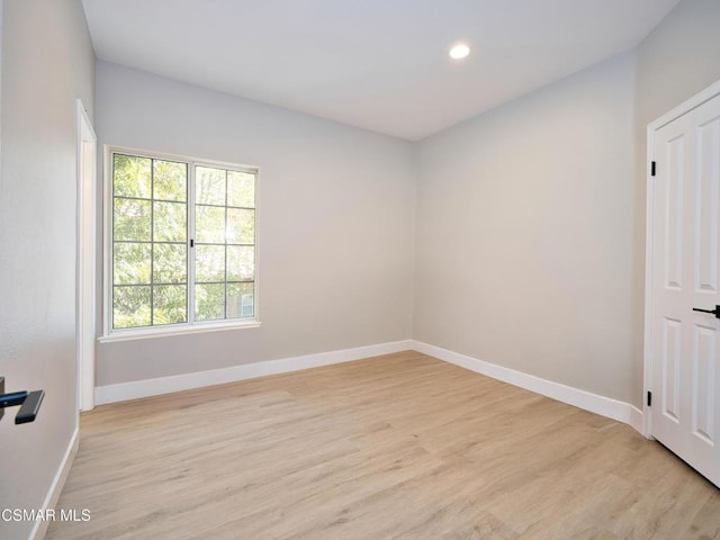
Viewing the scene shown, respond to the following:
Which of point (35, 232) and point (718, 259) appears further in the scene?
point (718, 259)

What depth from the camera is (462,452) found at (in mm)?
2279

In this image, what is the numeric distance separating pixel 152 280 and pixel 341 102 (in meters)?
2.60

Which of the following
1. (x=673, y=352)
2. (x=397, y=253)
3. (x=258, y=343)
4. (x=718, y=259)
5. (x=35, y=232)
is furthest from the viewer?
(x=397, y=253)

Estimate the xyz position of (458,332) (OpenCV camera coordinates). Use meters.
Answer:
(1.18, 0.75, 4.18)

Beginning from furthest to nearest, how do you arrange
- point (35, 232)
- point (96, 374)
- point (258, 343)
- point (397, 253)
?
1. point (397, 253)
2. point (258, 343)
3. point (96, 374)
4. point (35, 232)

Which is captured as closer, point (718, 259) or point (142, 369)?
point (718, 259)

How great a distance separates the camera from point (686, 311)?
83.9 inches

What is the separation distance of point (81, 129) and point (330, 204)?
238cm

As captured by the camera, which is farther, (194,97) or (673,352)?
(194,97)

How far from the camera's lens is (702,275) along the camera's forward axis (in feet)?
6.62

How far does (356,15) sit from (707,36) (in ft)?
6.94

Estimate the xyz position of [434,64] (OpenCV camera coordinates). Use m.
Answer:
(0.64, -1.74, 2.95)

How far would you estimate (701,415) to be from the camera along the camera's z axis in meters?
2.01

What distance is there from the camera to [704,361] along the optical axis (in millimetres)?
1998

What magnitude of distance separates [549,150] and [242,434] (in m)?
3.55

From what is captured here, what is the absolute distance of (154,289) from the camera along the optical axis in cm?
328

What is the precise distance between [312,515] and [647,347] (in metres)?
2.50

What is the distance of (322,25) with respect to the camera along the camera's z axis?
8.17 ft

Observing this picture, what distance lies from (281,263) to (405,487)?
2.57m

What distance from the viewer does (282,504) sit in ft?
5.87

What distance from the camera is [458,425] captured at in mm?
2660

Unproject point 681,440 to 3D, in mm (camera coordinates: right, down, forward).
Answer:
(1987, 1054, 2150)
